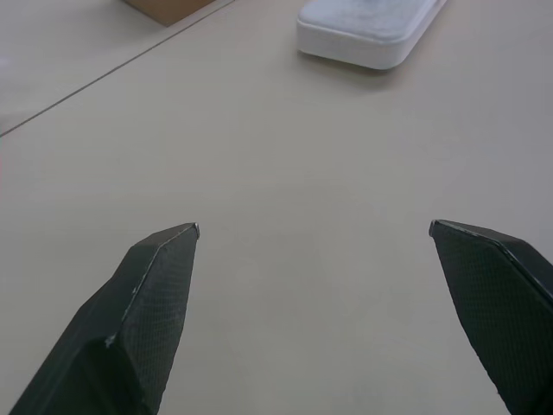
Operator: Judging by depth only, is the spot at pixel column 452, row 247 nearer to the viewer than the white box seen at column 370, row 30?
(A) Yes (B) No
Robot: A
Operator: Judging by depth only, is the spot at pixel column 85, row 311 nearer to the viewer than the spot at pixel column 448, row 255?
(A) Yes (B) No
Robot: A
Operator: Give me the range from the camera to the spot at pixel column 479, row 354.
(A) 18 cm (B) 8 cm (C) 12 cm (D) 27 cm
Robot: B
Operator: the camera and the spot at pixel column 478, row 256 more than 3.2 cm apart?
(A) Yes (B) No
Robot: A
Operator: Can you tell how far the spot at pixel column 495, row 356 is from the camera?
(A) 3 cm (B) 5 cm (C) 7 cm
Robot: C
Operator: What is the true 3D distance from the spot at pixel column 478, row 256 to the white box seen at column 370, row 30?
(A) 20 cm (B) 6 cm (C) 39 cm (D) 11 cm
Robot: A
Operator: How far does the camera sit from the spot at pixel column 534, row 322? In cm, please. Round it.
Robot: 6 cm
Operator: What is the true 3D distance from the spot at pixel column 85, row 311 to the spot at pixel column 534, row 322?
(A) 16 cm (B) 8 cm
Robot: B
